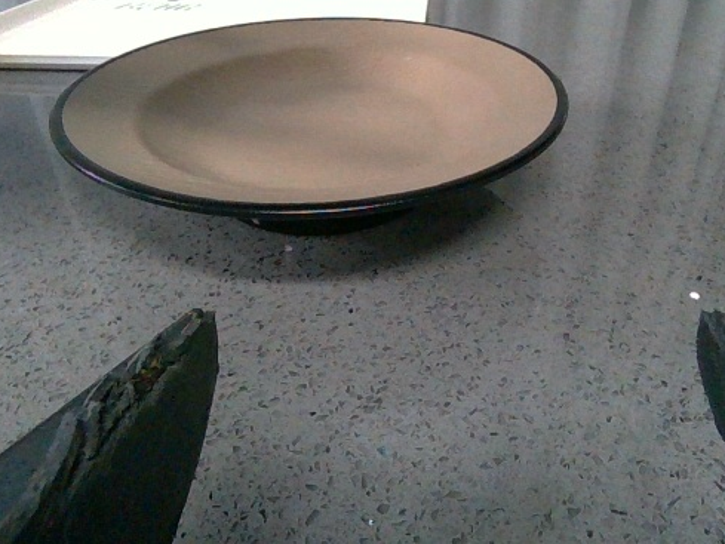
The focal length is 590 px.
Do I correct left or right to get aligned with the plate seen at (288, 125)? It's left for the plate seen at (288, 125).
How far forward is the plate seen at (288, 125), measured from the fingertips along where the gripper points? A rough figure will do. It's 21 centimeters.
